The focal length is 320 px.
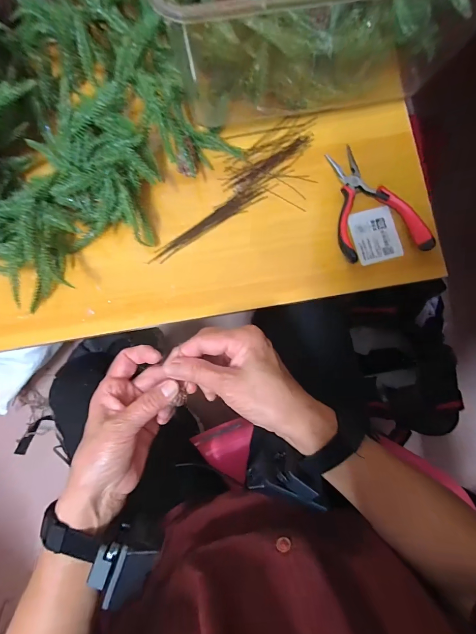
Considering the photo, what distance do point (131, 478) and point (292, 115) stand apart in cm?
41.3

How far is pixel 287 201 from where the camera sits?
1.149ft

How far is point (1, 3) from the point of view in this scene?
318 millimetres

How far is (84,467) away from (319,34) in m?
0.419

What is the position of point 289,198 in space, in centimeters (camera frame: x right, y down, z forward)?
(5.7, -13.2, 35.1)

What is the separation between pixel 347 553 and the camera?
269mm

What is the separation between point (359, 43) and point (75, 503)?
489 millimetres

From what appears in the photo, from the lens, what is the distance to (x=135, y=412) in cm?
26.1

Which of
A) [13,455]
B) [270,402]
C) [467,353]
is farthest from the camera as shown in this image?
[467,353]

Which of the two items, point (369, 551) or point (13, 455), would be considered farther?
point (13, 455)

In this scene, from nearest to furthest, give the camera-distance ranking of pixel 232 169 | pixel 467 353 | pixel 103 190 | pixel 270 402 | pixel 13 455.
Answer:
1. pixel 270 402
2. pixel 103 190
3. pixel 232 169
4. pixel 13 455
5. pixel 467 353

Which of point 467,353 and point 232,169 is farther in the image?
point 467,353

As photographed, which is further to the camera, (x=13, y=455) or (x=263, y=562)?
(x=13, y=455)

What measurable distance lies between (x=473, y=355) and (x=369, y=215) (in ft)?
3.228

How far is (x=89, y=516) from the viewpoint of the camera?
0.838 ft

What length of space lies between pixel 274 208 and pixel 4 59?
0.325 metres

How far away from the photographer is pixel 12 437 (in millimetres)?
796

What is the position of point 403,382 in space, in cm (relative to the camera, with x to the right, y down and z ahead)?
(38.6, 15.3, 73.4)

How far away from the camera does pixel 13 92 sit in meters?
0.279

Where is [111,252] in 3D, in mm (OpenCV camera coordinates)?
(-136, -70, 340)

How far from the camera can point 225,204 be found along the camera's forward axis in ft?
1.152

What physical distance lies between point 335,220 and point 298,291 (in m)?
0.088

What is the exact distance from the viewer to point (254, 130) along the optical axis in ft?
1.160
